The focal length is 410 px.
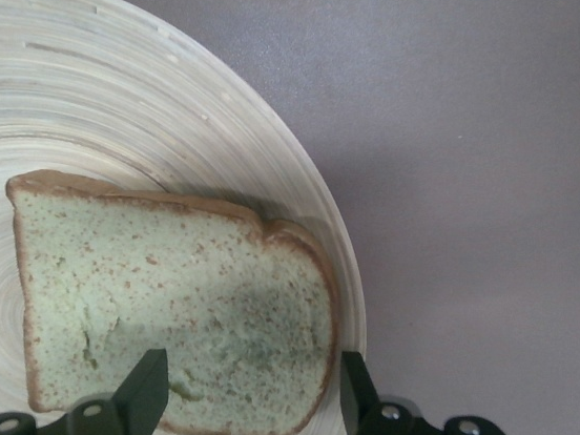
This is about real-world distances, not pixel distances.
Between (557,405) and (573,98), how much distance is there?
171mm

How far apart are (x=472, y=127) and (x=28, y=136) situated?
205 millimetres

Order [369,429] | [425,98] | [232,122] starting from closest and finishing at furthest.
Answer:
[369,429]
[232,122]
[425,98]

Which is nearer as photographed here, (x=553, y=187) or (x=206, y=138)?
(x=206, y=138)

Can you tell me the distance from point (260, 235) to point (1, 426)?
9.6cm

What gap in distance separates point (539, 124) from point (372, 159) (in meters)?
0.09

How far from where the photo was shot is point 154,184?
0.591 feet

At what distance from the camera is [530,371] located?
0.753ft

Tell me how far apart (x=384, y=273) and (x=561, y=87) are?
0.414 feet

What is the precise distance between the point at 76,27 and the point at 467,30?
170mm

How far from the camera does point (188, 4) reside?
188mm

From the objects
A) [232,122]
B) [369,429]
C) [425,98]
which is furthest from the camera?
[425,98]

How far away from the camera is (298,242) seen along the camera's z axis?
0.16m

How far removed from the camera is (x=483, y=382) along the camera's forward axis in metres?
0.23

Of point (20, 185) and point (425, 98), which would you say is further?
point (425, 98)

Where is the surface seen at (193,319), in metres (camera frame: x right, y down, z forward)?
(-0.040, 0.043, 0.169)

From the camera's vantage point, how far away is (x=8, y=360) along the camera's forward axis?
8.08 inches

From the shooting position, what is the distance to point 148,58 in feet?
0.51

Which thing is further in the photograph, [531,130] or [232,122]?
[531,130]

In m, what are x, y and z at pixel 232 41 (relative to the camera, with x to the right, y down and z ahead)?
(-0.027, -0.083, 0.191)

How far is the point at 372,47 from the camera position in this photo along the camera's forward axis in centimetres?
19.4

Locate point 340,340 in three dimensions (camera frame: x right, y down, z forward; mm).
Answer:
(22, 52, 172)

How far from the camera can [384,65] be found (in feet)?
0.64
